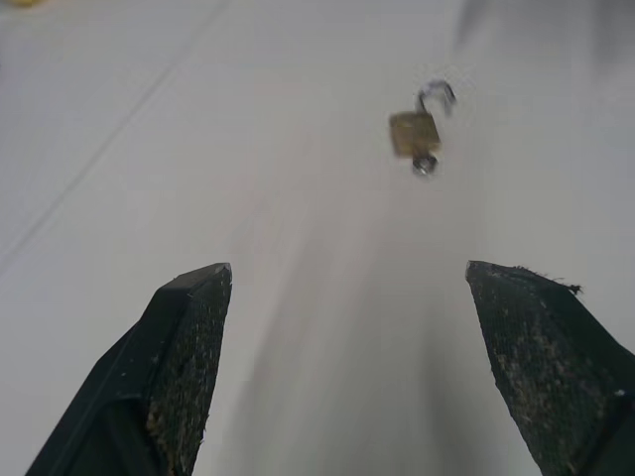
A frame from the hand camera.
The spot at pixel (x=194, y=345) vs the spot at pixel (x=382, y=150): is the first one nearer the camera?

yes

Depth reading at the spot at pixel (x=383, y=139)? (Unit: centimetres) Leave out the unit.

21.7

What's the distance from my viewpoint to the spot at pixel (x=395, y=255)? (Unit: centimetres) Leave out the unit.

17.8

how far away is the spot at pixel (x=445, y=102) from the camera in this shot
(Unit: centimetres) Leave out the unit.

22.0

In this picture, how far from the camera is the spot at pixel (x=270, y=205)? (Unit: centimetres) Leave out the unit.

20.8

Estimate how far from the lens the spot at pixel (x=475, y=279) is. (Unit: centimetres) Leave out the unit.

9.9

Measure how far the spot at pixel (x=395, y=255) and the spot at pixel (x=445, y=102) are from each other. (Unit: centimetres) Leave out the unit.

10.2

